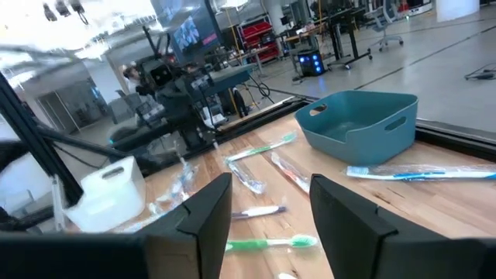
Measured along the approach axis, the fingertips are short of the teal bin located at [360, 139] by 9.9 in.
Measured along the approach axis, the fingertips are short of the purple-bristled brush by 9.5 in.
Measured along the approach axis, the fingertips are short of the toothbrush located at [300, 241] by 5.9 in.
With the gripper as reference, the teal bin sits to the right.
From the hand camera's perspective, the toothbrush located at [300, 241] is offset from the gripper centerline by 6.6 in down.
